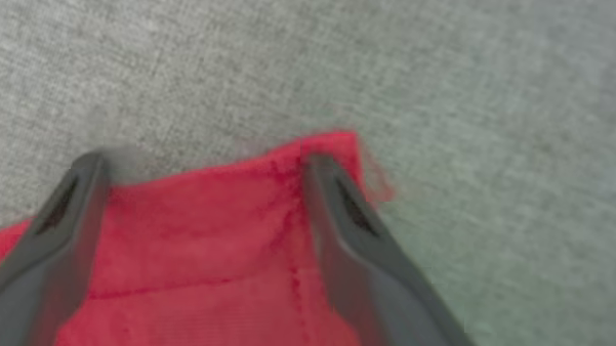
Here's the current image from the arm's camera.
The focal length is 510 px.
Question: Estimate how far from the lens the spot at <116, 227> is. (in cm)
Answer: 9.3

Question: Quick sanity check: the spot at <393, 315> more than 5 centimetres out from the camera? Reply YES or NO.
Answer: YES

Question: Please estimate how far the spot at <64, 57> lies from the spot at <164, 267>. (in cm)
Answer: 4.5

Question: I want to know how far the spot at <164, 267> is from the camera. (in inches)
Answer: 3.8

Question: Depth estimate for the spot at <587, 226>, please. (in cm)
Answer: 11.4

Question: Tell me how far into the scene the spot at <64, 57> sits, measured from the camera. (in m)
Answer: 0.086

